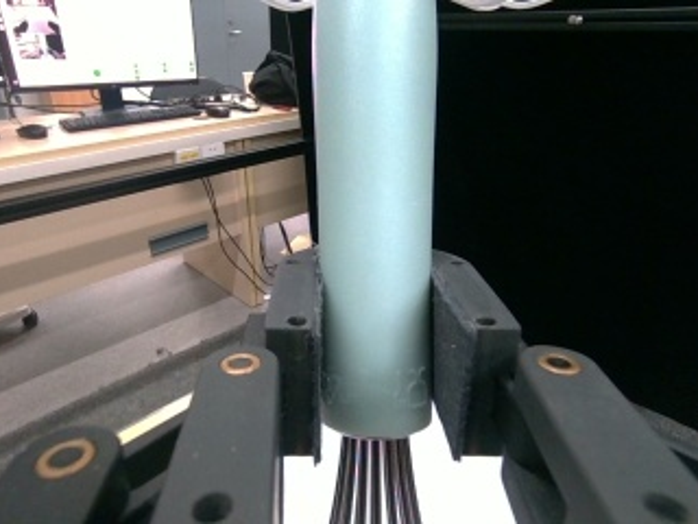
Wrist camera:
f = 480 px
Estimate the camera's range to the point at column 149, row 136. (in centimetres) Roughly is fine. roughly 139 cm
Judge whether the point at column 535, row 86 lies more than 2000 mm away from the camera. no
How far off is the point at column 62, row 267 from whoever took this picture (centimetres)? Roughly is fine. roughly 135 cm
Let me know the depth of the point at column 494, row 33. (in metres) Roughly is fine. roughly 1.05 m
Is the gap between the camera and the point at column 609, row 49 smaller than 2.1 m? yes
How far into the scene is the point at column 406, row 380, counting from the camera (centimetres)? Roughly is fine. roughly 9 cm
